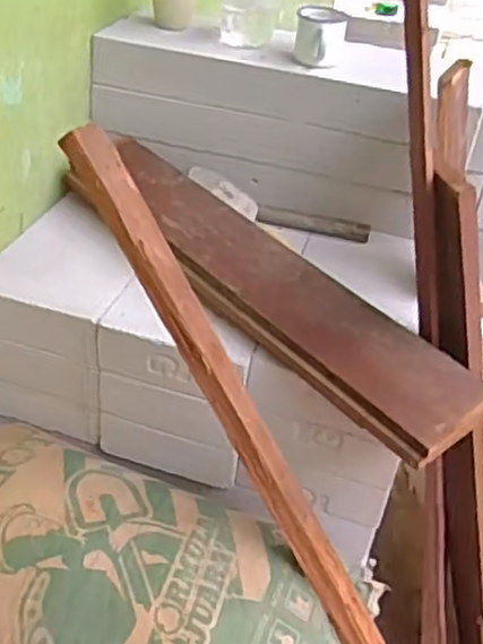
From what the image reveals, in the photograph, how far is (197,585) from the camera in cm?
86.1

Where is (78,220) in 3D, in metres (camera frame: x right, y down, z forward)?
(-0.260, -0.162, 1.222)

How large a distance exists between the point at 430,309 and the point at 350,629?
389 mm

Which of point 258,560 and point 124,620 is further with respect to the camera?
point 258,560

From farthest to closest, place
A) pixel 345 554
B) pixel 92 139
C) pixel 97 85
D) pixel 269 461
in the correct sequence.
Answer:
1. pixel 97 85
2. pixel 345 554
3. pixel 269 461
4. pixel 92 139

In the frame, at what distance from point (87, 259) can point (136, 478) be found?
33.0 cm

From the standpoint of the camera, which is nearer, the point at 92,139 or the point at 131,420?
the point at 92,139

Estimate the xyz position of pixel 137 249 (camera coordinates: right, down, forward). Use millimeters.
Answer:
(-107, -74, 791)

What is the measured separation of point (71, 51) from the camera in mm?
1193

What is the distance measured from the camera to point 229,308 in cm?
98.7

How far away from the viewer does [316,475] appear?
1.056 meters

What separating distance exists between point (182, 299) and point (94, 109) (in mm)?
604

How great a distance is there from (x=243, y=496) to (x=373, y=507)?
176mm

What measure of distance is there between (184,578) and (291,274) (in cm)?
39.0

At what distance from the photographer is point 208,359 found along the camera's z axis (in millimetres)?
827

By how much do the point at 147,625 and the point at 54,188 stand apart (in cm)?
70.7

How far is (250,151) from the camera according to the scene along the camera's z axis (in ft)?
4.175

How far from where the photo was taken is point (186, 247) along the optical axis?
3.427 feet

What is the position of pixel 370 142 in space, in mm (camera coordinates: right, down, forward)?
(199, -280, 1234)

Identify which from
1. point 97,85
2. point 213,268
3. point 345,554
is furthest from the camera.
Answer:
point 97,85

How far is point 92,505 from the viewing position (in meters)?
0.937

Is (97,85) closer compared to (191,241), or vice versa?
(191,241)

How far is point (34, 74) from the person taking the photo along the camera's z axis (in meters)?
1.105
